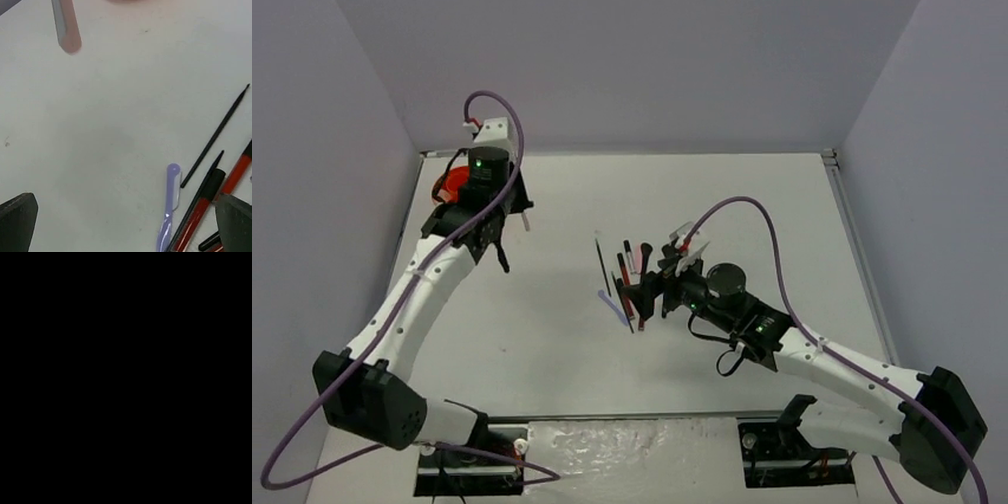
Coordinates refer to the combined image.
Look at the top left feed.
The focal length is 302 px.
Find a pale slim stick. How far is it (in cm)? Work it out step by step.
Pixel: (63, 17)
Opposite edges: (53, 16), (74, 12)
Size in the image = √((74 - 53)² + (16 - 12)²) = 21 px
Actual size ≈ 1.4 cm
Depth = focal length × actual size / size in the image = 302 × 1.4 / 21 = 20.1 cm
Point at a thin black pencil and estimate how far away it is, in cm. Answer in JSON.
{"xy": [216, 134], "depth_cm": 35.6}
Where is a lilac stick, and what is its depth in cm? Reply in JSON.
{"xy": [169, 208], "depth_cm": 32.5}
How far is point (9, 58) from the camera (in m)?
0.519
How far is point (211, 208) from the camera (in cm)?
31.8
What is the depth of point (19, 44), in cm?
53.0
